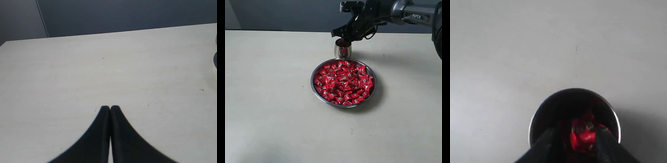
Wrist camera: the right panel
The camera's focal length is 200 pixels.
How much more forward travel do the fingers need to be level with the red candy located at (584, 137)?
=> roughly 3.7 cm
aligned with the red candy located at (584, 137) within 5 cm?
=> yes
